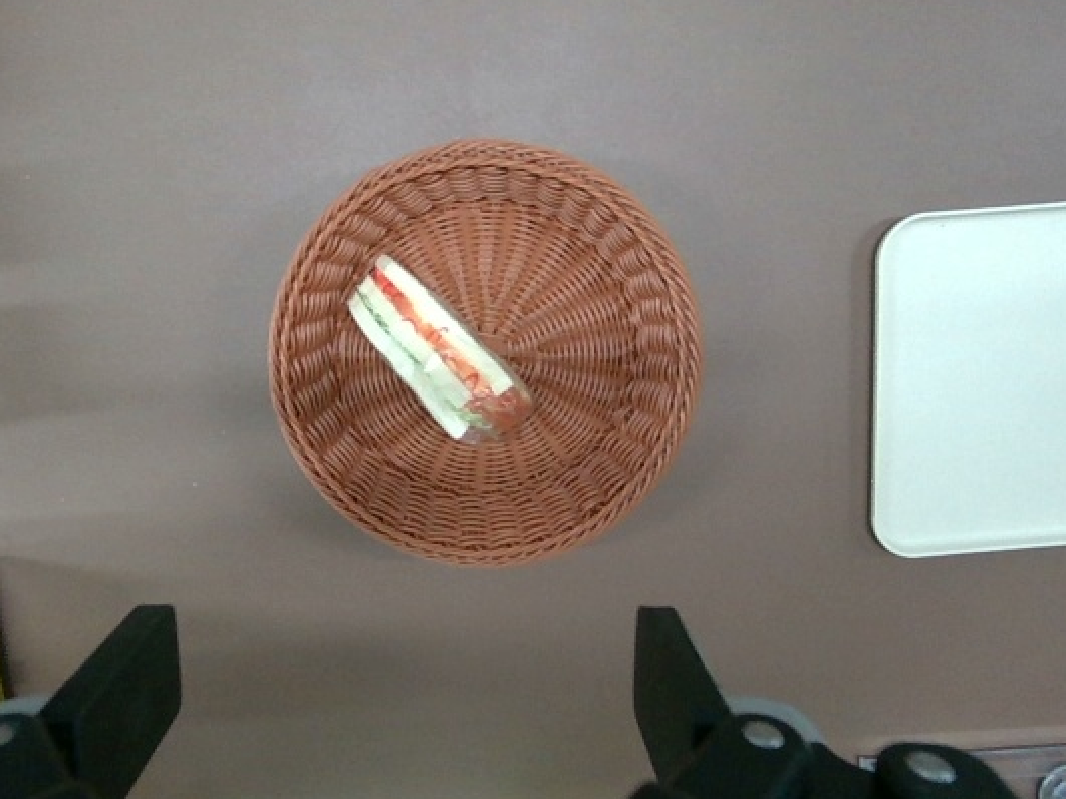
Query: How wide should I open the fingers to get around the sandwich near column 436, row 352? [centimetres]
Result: 5.1
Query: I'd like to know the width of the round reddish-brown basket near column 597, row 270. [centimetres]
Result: 29.1
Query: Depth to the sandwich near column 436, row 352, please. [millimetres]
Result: 486
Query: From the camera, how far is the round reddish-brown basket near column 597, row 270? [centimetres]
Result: 55.8
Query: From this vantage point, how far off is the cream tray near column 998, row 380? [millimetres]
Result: 584
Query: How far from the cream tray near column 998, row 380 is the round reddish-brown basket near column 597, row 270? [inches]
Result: 12.6
